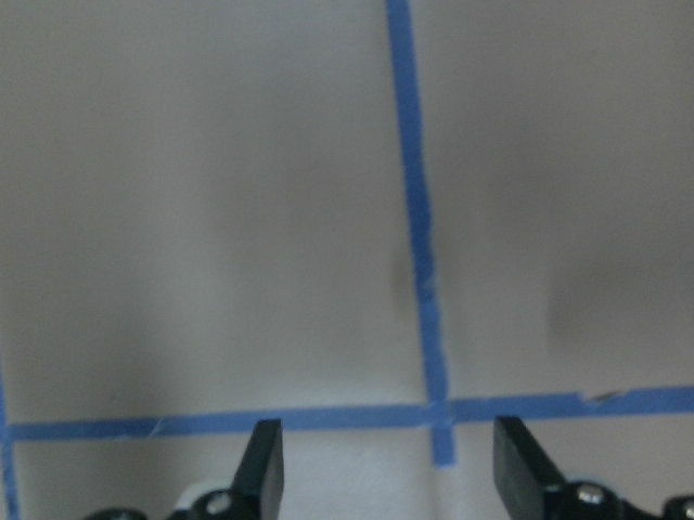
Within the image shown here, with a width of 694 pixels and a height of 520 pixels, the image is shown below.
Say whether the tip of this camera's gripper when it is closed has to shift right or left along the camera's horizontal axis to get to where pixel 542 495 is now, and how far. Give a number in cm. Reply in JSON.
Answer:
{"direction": "right", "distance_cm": 3.2}

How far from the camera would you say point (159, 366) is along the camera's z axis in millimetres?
249

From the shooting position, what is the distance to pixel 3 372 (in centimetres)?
27.8

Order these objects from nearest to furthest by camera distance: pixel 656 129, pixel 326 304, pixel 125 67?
pixel 656 129 < pixel 326 304 < pixel 125 67

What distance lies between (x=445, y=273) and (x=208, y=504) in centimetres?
13.1

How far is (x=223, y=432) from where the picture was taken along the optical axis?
23.9cm

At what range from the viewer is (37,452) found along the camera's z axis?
0.896 feet

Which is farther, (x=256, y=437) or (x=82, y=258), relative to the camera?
(x=82, y=258)

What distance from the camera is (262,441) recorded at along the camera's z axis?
0.449 ft

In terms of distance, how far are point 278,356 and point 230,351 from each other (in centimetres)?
2.4

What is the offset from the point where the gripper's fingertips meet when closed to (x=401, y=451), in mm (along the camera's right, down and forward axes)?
(11, 24, 55)

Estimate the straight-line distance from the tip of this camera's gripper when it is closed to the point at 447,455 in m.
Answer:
0.062

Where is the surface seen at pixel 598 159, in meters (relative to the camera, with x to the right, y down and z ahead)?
(0.093, -0.038, 0.189)

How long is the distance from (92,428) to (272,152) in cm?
17.2

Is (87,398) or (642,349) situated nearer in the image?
(642,349)

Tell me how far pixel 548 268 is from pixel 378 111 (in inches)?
3.70

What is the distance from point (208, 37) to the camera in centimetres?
23.5

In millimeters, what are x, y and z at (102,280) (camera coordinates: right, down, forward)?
(-126, 10, 257)

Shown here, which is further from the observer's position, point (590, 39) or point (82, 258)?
point (82, 258)

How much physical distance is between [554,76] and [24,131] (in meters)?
0.263

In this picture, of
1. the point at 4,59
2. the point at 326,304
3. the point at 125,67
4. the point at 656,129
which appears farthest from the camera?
the point at 4,59

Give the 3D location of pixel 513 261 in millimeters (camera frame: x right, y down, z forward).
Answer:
(65, 1, 199)

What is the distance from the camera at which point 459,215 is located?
0.205m

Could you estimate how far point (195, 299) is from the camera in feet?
0.793

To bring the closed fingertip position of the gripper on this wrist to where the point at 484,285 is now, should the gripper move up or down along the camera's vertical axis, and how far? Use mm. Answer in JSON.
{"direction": "up", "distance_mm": 47}

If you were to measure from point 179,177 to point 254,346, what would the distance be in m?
0.088

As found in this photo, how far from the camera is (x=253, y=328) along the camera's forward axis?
0.765 ft
